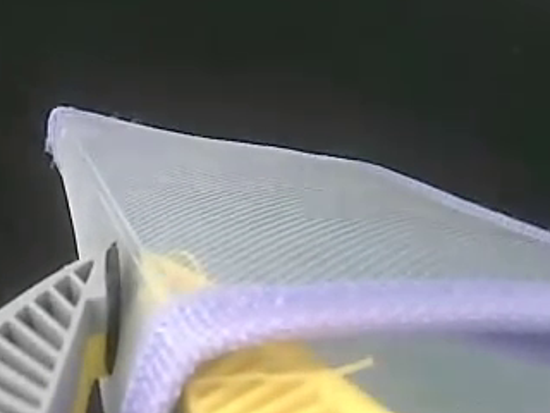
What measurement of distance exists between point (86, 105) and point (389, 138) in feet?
0.51

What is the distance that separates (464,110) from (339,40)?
76mm

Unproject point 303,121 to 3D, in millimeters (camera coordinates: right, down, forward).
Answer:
(15, -44, 404)

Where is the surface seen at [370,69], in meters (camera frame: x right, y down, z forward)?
(0.052, -0.074, 0.424)

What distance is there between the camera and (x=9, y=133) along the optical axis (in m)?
0.37

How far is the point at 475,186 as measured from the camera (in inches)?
15.89

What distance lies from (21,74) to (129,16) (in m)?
0.07

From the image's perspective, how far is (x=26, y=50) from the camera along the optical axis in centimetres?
39.4

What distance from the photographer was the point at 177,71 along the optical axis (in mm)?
404

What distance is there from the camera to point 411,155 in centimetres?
40.5

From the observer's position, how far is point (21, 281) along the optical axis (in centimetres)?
34.5

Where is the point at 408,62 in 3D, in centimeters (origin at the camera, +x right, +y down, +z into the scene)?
(7.3, -7.8, 43.0)

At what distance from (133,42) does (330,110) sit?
0.11 metres

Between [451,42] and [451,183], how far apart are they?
3.49 inches

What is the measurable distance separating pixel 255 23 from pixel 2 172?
0.16 metres

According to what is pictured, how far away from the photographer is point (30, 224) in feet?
1.17

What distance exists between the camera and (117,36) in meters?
0.41

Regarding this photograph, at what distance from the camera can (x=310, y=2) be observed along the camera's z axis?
1.436ft
